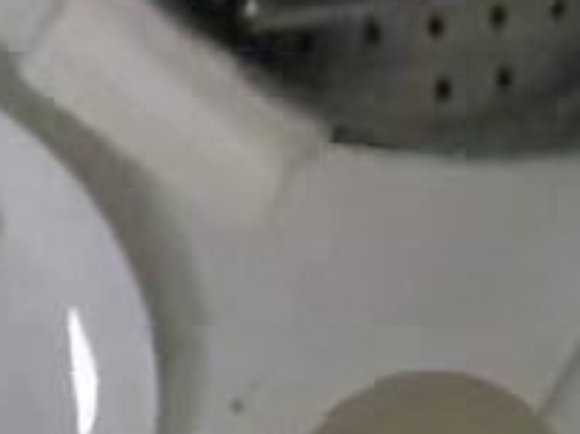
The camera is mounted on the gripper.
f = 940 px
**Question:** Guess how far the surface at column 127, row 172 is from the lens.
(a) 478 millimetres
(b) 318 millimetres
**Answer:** a

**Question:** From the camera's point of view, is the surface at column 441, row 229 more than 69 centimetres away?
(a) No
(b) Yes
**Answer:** a

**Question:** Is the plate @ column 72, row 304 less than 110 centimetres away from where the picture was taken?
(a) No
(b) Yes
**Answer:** b

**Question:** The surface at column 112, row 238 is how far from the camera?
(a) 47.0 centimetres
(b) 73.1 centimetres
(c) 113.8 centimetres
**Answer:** a

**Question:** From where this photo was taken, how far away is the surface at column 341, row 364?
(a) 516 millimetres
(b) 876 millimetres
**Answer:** a

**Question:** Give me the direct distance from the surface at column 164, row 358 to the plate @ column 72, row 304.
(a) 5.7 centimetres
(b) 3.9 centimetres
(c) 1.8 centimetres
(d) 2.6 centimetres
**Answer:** a

